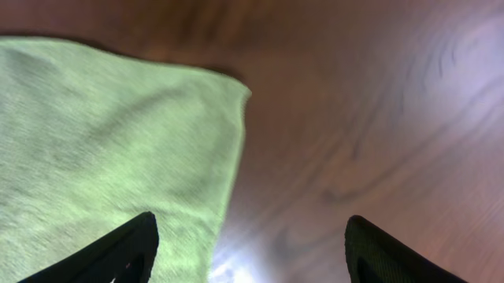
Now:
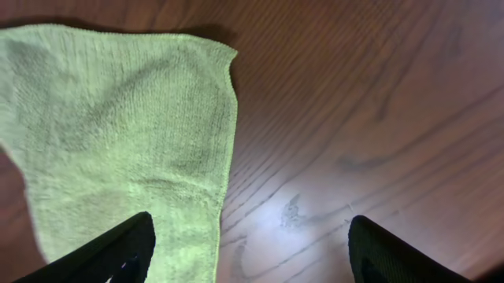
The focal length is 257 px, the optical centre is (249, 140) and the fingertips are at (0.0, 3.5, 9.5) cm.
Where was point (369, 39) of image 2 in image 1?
[345, 95]
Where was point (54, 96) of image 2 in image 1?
[54, 111]
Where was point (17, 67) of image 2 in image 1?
[18, 77]
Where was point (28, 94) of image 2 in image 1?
[25, 106]
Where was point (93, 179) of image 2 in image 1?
[77, 205]
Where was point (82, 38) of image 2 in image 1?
[98, 58]
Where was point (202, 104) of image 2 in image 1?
[209, 135]
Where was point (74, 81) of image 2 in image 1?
[79, 98]
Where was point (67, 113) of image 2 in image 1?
[64, 129]
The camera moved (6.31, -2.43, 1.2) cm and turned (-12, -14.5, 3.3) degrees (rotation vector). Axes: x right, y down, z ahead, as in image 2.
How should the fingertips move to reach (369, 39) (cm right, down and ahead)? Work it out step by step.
In image 1: (345, 95)
Lens distortion: small
Without the rotation = (345, 95) rotated by (12, 14.5, -3.3) degrees = (434, 16)
Parallax in x = 434 - 369 = 65 px
Pixels from centre = 434 - 249 = 185 px
Depth = (focal length × move right - pixels from centre × move ahead) / parallax = (257 × 6.31 - 185 × 1.2) / 65 = (1621.67 - 222) / 65 = 1399.67 / 65 = 21.5 cm
Right of the camera ≈ 10.2 cm
Down from the camera ≈ -8.5 cm
From the fingertips = (right, down, depth) - fingertips = (10.2, -8.5, 21.5) - (0.0, 3.5, 9.5) = (10.2, -12.0, 12.0) cm
Would closing now pinch that exact spot? no
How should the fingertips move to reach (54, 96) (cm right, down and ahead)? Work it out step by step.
In image 1: (54, 111)
Lens distortion: small
Without the rotation = (54, 111) rotated by (12, 14.5, -3.3) degrees = (134, 71)
Parallax in x = 134 - 54 = 80 px
Pixels from centre = 134 - 249 = -115 px
Depth = (focal length × move right - pixels from centre × move ahead) / parallax = (257 × 6.31 - (-115) × 1.2) / 80 = (1621.67 - (-138)) / 80 = 1759.67 / 80 = 22.0 cm
Right of the camera ≈ -17.0 cm
Down from the camera ≈ -3.8 cm
From the fingertips = (right, down, depth) - fingertips = (-17.0, -3.8, 22.0) - (0.0, 3.5, 9.5) = (-17.0, -7.3, 12.5) cm
Would closing now pinch that exact spot? no
